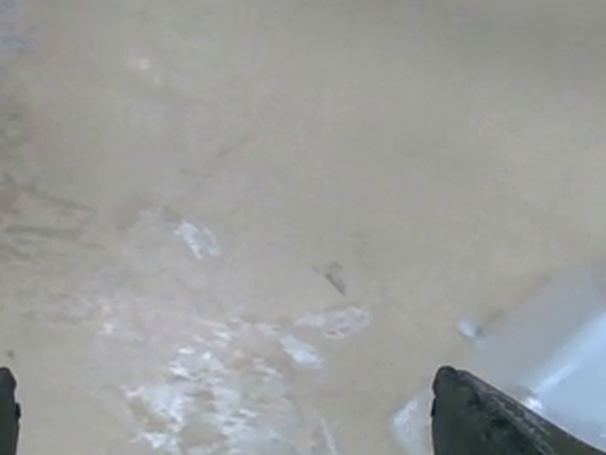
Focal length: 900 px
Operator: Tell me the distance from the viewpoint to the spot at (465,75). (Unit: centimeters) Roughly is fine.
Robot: Roughly 41 cm.
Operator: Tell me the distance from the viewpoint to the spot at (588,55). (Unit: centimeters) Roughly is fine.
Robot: Roughly 40 cm.
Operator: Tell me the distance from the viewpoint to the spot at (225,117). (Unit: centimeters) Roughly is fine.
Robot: Roughly 42 cm.
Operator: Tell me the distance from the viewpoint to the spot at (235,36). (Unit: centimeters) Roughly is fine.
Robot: Roughly 43 cm.
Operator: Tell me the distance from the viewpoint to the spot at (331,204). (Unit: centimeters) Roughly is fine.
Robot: Roughly 41 cm.
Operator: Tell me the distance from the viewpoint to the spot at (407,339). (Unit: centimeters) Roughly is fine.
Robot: Roughly 39 cm.
